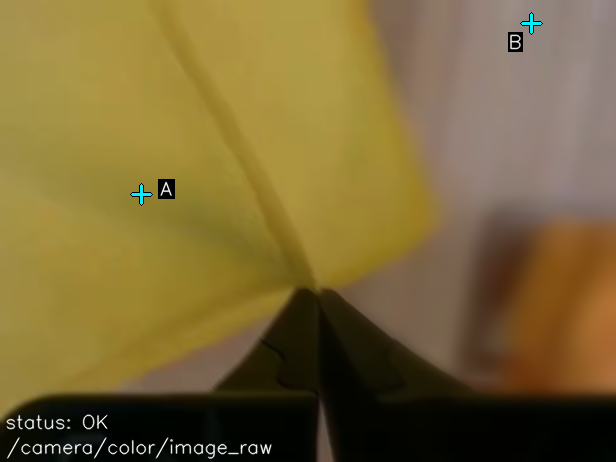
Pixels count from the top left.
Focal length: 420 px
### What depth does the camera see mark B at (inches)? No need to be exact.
8 inches

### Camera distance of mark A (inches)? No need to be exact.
6 inches

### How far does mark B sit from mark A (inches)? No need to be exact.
8 inches

